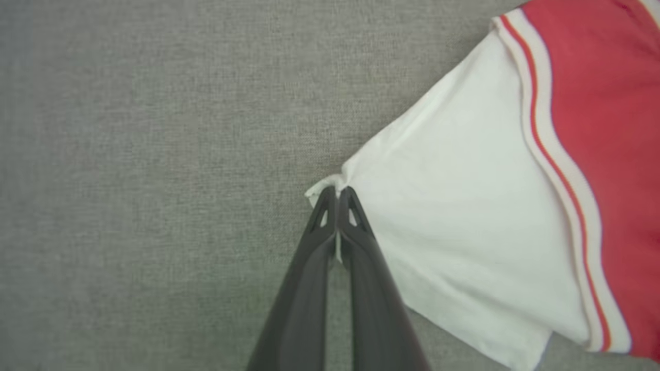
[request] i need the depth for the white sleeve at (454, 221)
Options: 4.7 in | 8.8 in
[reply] 4.7 in
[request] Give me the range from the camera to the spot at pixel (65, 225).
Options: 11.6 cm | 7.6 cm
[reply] 11.6 cm
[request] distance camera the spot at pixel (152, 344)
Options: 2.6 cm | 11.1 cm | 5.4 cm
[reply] 11.1 cm
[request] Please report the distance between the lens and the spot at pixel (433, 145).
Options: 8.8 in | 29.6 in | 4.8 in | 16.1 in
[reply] 4.8 in
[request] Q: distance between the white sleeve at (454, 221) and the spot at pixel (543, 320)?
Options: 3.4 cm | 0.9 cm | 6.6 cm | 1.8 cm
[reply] 6.6 cm
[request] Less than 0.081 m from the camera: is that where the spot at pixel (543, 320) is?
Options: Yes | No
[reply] No
